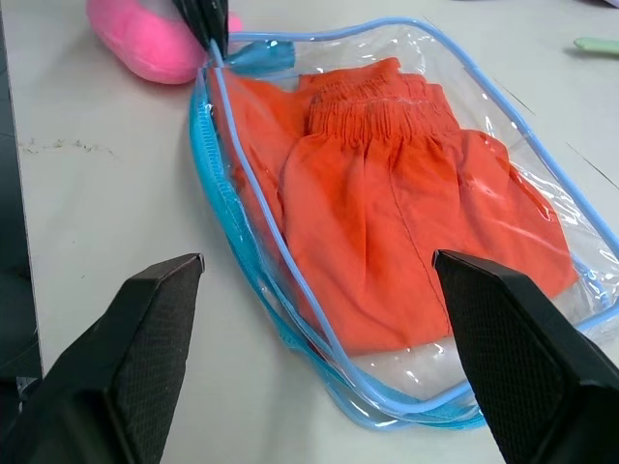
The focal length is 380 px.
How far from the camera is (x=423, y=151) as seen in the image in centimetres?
23.1

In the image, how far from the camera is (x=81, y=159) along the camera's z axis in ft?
0.741

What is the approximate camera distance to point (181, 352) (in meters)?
0.086

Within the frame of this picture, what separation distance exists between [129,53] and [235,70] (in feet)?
0.218

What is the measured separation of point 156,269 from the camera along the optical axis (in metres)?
0.083

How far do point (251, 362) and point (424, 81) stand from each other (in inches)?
8.81

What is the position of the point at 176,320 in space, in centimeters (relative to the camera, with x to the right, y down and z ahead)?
(-2.7, 1.9, 8.2)

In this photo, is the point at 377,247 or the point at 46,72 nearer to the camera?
the point at 377,247

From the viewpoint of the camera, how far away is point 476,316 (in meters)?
0.080

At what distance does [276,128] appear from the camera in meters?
0.225

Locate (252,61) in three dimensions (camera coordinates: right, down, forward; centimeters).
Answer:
(-3.4, -11.6, 25.9)

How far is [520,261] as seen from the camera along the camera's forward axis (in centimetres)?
20.8

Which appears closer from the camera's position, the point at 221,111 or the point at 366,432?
the point at 366,432

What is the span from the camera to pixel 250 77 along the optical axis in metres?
0.255

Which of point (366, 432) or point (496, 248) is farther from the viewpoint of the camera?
point (496, 248)

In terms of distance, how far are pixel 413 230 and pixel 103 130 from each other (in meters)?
0.199

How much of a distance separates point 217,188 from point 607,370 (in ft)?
0.546

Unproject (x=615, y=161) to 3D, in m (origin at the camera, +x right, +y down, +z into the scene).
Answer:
(0.249, -0.056, 0.301)

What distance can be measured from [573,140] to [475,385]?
0.315 metres

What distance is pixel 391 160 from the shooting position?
0.225 meters

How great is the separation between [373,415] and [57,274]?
0.527ft
